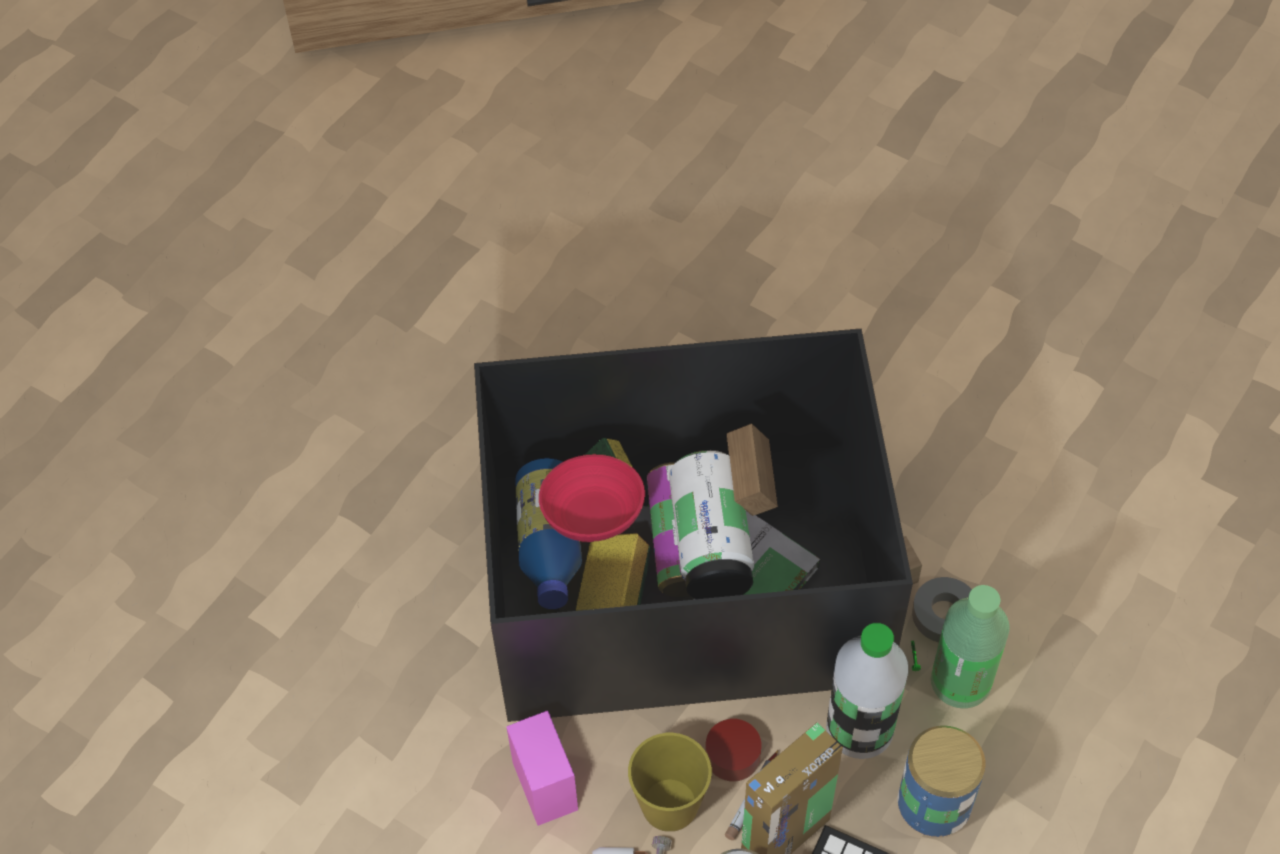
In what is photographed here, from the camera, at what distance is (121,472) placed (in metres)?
2.15

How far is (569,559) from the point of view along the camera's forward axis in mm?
1938

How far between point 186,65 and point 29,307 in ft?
1.36

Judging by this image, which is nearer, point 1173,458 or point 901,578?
point 901,578

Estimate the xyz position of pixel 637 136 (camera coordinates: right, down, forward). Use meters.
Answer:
(-0.003, -0.366, 2.415)

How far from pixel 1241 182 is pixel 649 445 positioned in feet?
2.73

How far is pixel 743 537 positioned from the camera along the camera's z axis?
1.91 metres

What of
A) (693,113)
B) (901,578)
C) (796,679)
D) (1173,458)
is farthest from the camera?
(693,113)

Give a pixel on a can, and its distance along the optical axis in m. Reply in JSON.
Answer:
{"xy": [941, 780], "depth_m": 1.821}

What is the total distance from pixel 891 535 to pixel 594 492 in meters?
0.31

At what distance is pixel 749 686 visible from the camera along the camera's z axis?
6.450 feet

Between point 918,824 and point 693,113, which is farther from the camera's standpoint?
point 693,113

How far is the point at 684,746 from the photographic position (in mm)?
1886

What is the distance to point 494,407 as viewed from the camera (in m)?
2.02

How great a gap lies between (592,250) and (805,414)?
1.256 feet

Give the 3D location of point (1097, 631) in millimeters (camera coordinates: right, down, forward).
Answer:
(483, 216, 2026)

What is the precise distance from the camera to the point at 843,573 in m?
2.07

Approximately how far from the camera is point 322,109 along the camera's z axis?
244.8cm
